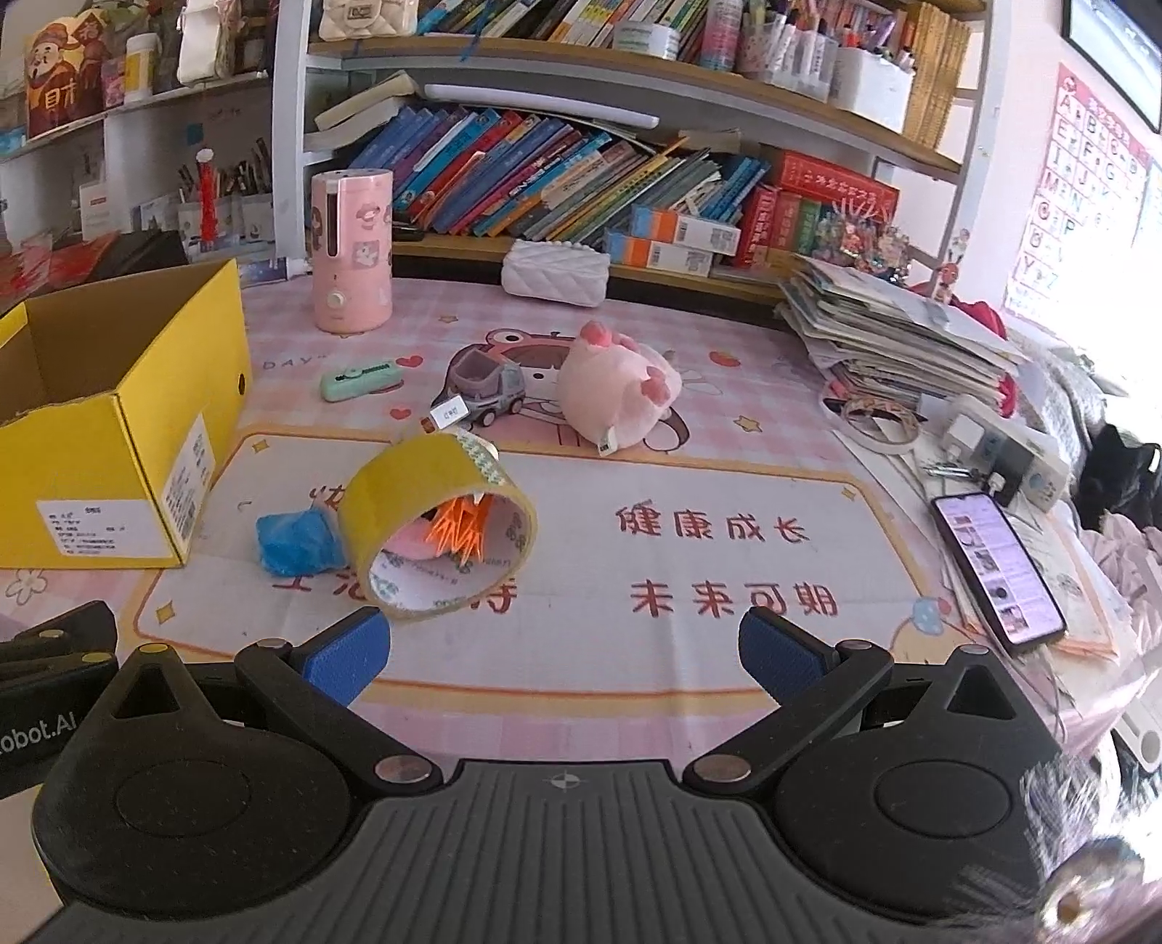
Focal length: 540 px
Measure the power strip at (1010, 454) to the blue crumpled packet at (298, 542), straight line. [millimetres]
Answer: 610 millimetres
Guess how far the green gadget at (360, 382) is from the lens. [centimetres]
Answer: 41.5 centimetres
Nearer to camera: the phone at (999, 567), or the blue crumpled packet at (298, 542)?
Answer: the blue crumpled packet
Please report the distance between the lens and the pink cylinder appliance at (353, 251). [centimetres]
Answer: 45.8 centimetres
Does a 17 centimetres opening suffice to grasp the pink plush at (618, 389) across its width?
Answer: yes
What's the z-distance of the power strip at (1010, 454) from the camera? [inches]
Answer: 16.0 inches
